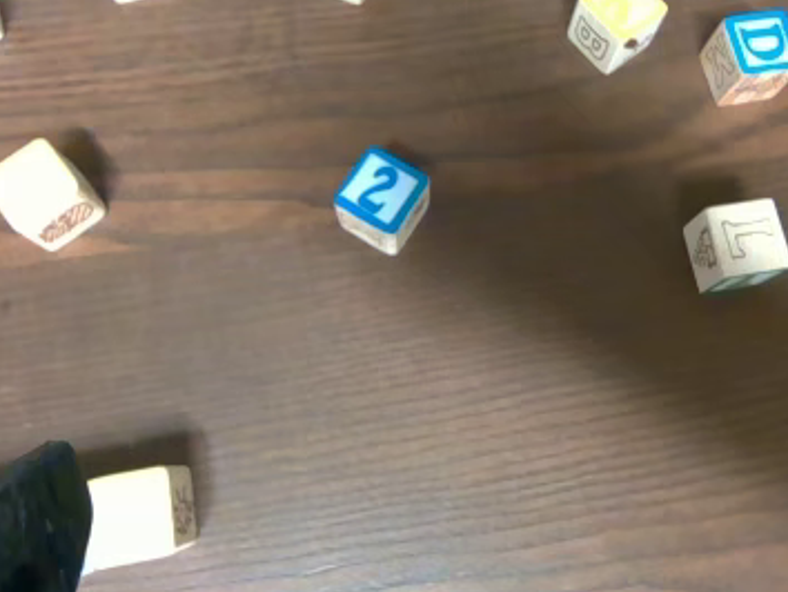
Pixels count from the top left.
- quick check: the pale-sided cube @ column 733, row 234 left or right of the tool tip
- right
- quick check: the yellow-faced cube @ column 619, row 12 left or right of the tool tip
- right
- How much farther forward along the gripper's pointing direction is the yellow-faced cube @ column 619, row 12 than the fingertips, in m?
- 0.266 meters
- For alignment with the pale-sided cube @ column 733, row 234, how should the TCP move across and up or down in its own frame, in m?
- right by 0.117 meters, down by 0.049 meters
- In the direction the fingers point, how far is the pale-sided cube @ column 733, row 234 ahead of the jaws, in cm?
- 19.6 centimeters
